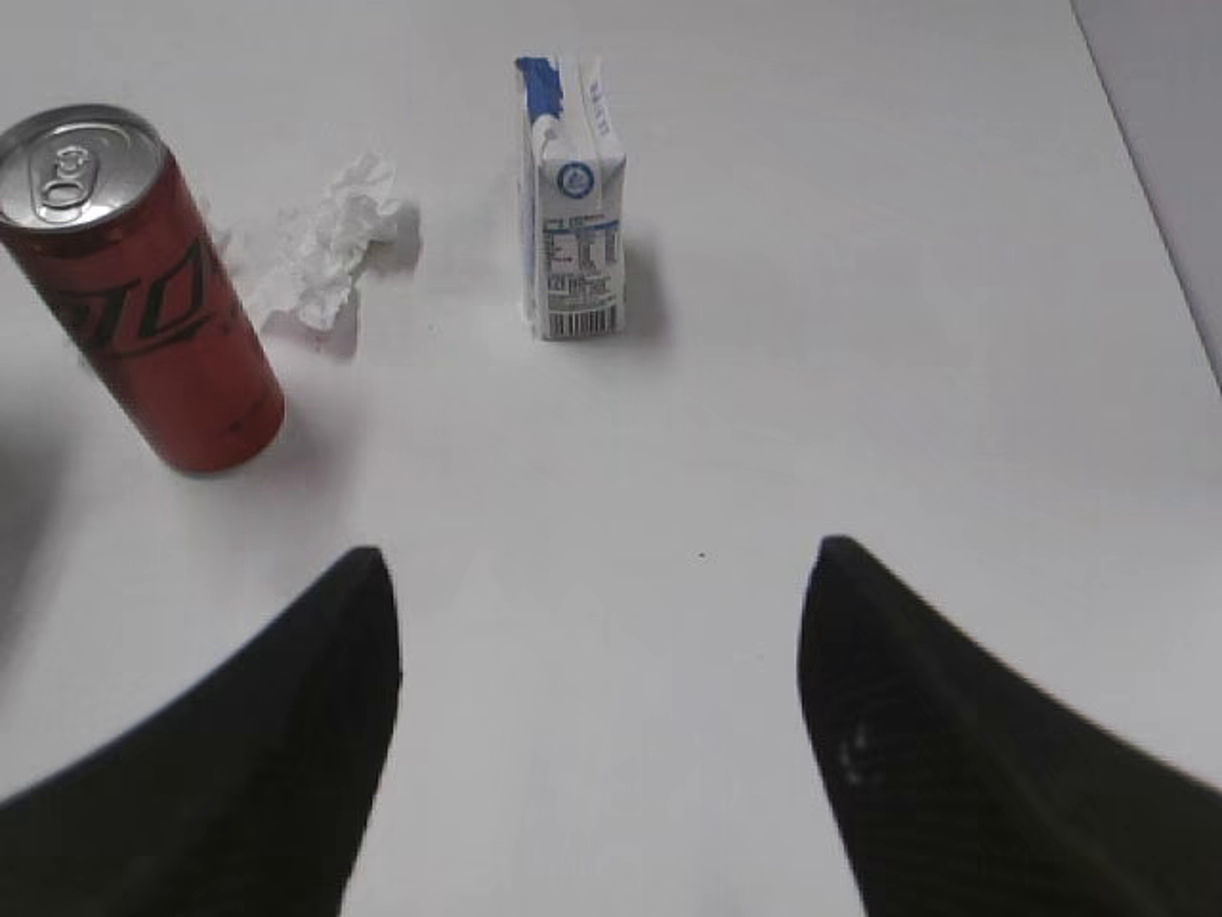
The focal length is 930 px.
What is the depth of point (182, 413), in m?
0.343
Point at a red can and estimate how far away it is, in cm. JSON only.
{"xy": [147, 298], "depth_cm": 29.6}
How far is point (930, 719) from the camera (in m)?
0.080
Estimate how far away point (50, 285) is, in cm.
28.3
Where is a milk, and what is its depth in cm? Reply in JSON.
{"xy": [571, 197], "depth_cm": 35.2}
